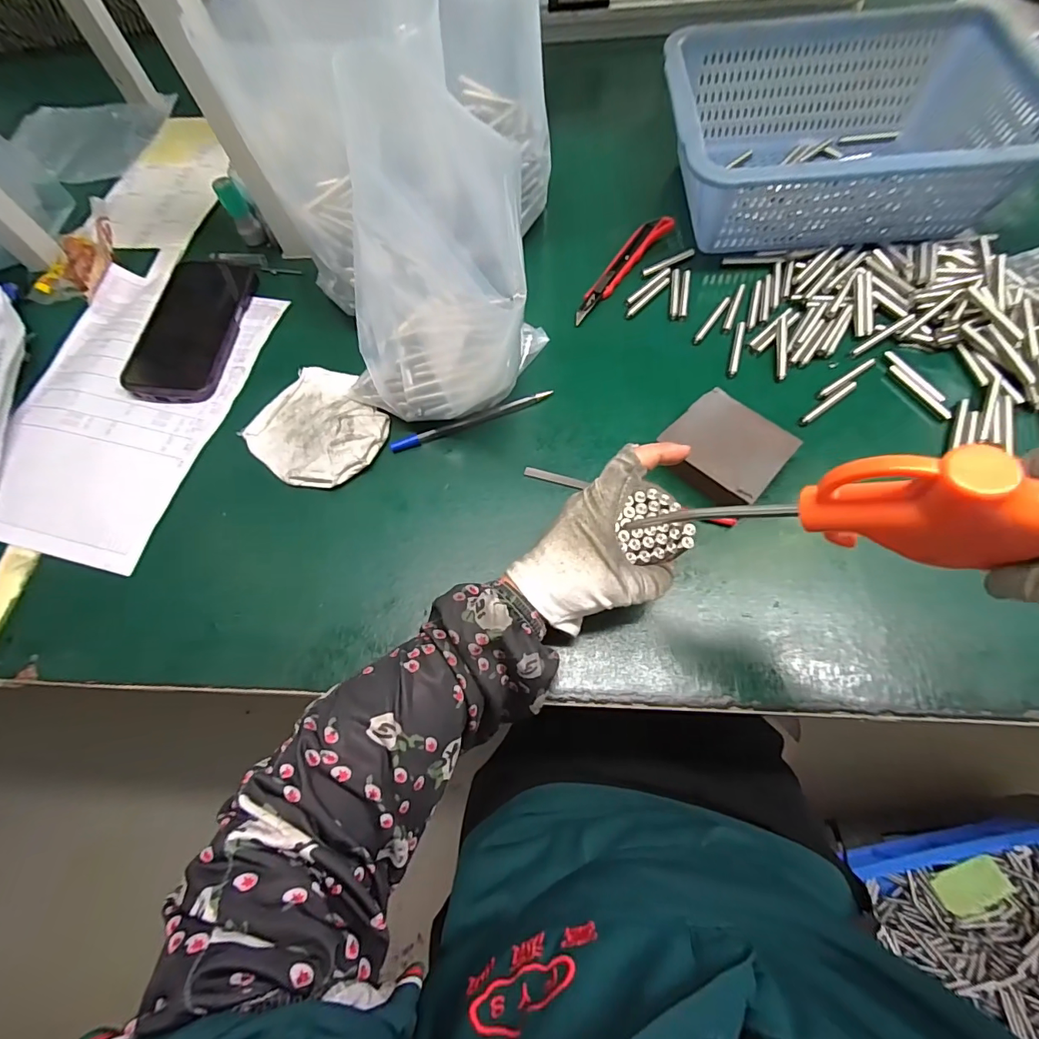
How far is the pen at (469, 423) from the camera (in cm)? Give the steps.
Edges: (390, 448), (552, 394)
Physical size across the line of sight: about 14.2 cm
Apparent size = sqrt((552 - 390)^2 + (448 - 394)^2) = 171 px
Focal length: about 470 px
Depth = focal length * physical size / apparent size = 470 * 14.2 / 171 = 39.0 cm
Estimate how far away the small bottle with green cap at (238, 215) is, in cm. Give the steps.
Edges: (220, 176), (261, 246)
Physical size across the line of sight: about 8.3 cm
Apparent size = sqrt((261 - 220)^2 + (246 - 176)^2) = 81 px
Depth = focal length * physical size / apparent size = 470 * 8.3 / 81 = 48.2 cm
